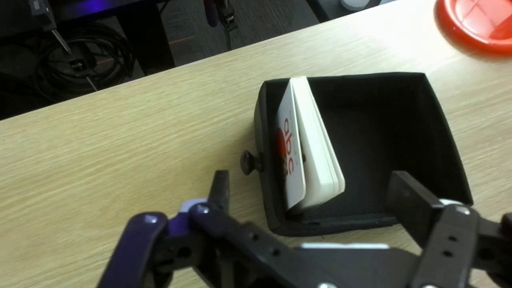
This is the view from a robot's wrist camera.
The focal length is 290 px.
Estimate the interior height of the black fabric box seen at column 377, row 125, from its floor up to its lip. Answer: 2 inches
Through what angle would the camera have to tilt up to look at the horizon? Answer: 68 degrees
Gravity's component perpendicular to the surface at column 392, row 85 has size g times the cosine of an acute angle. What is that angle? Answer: 89 degrees
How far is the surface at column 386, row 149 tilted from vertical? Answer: 88 degrees
